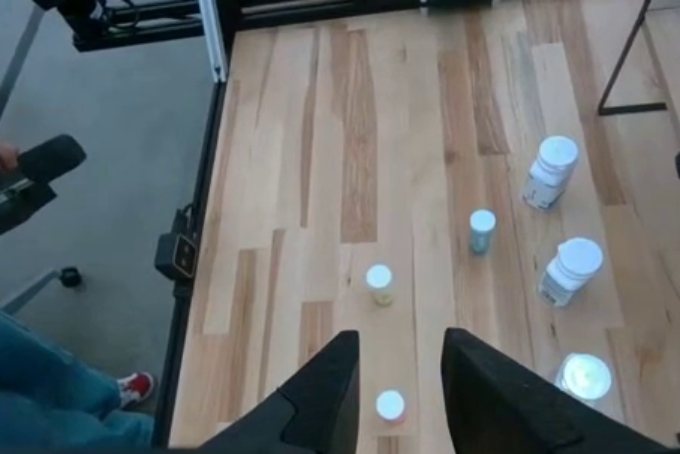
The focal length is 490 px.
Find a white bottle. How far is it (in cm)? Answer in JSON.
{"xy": [551, 170], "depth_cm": 51.7}
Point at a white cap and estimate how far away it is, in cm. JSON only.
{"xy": [388, 399], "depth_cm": 45.8}
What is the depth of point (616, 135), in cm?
60.9
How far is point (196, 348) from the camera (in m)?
0.578
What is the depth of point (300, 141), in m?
0.686
